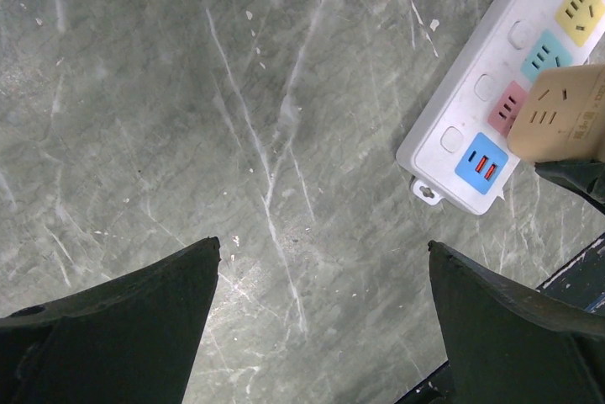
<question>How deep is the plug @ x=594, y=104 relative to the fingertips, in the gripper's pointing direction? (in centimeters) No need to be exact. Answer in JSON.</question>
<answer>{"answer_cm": 8}</answer>
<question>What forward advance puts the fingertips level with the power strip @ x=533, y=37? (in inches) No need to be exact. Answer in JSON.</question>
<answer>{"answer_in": 6}</answer>
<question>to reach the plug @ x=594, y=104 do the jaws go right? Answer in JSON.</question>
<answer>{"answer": true}</answer>
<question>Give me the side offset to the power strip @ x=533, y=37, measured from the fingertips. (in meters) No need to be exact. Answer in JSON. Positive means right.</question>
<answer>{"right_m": 0.14}</answer>
